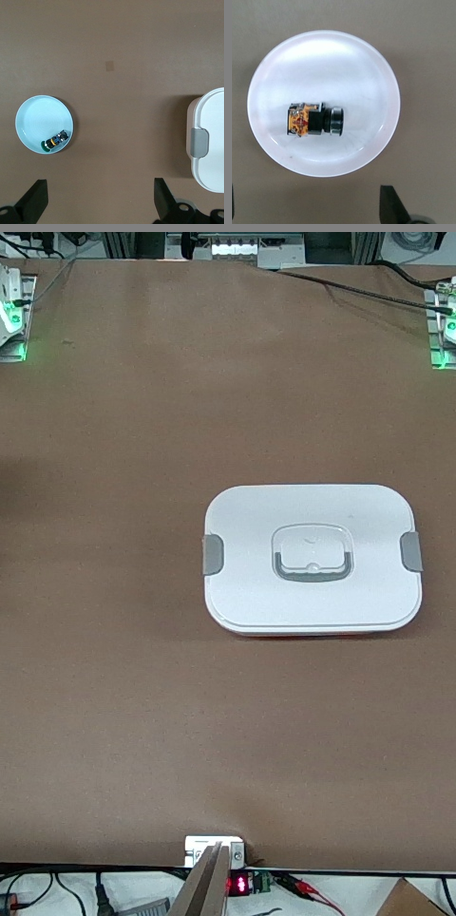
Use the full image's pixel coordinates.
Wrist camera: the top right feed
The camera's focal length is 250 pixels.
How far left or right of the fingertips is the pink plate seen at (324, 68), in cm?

1.2 cm right, more or less.

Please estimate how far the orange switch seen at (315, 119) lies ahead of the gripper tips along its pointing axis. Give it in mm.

134 mm in the pointing direction.

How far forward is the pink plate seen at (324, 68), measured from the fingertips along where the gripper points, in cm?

The pink plate seen at (324, 68): 15.6 cm.

